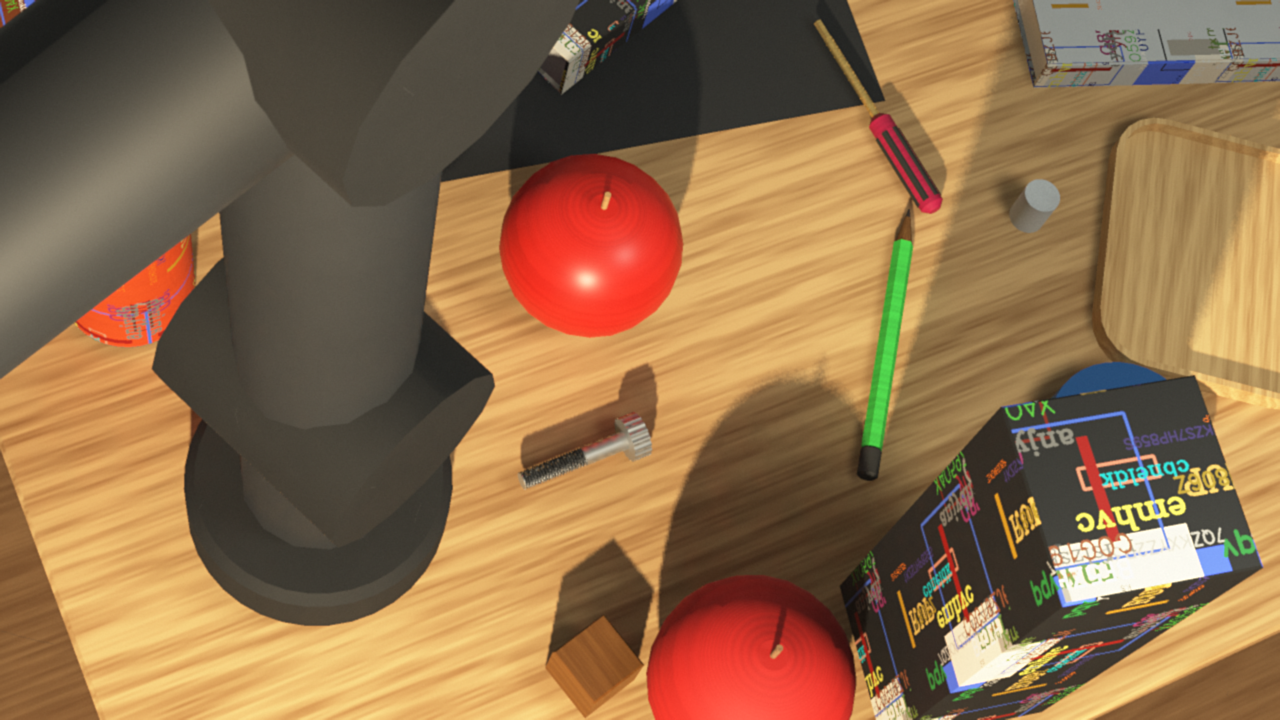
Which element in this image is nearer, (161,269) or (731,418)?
(161,269)

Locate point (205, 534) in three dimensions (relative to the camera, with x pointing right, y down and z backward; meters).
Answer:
(-0.164, 0.066, -0.741)

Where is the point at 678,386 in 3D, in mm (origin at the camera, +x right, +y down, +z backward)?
(16, 11, -835)

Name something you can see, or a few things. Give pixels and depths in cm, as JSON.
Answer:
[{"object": "screwdriver", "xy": [891, 140], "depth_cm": 88.8}, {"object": "cap", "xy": [1034, 206], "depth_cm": 87.5}]

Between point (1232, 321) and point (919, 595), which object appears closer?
point (919, 595)

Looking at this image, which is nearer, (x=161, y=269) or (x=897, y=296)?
(x=161, y=269)

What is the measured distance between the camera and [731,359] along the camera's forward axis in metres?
0.844

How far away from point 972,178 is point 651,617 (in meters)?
0.262

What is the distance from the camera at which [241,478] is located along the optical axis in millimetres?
751

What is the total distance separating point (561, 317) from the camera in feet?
2.609

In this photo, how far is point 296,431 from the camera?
0.631 metres

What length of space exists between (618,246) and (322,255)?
280mm

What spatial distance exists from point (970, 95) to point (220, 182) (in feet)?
1.822

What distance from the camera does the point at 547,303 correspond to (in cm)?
79.2

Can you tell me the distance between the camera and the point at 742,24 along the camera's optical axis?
913 mm

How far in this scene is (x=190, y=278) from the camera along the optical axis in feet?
2.579

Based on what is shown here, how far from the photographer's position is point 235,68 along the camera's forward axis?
0.410 m

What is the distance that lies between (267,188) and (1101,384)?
0.469 meters
